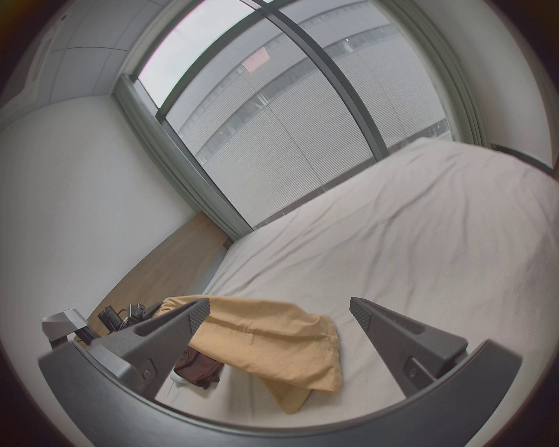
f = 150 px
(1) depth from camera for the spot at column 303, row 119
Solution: Close to 41 in.
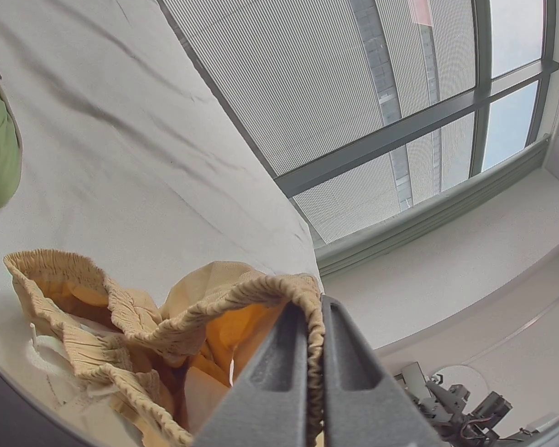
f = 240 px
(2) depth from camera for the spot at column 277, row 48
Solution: Close to 37 in.
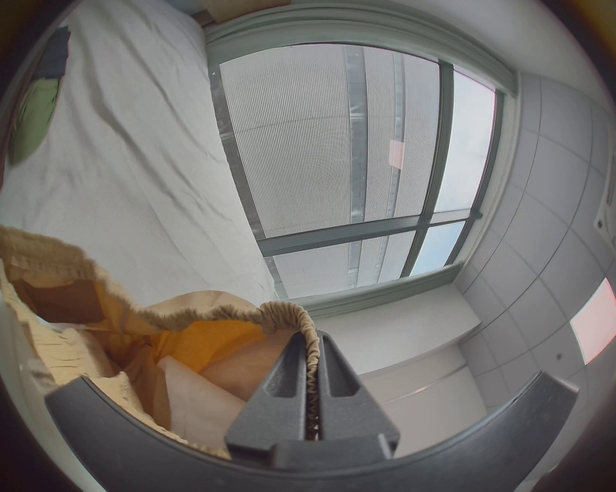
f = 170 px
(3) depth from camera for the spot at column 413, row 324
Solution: Close to 71 in.
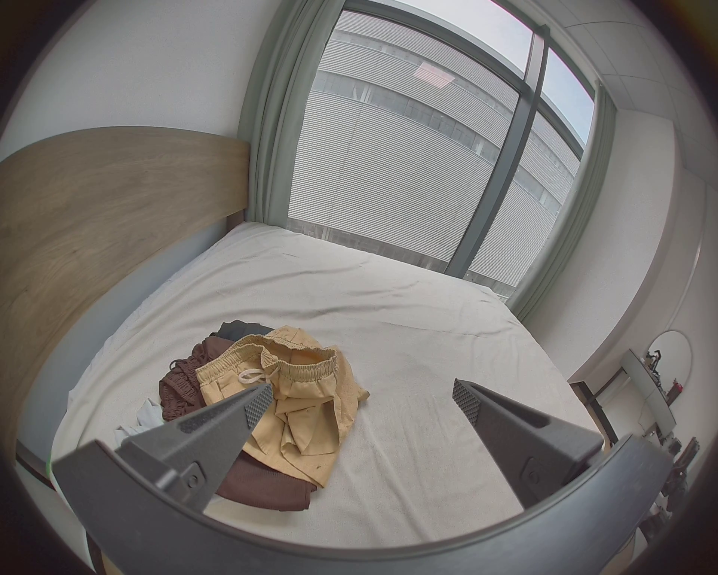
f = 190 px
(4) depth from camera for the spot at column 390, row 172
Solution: Close to 45 in.
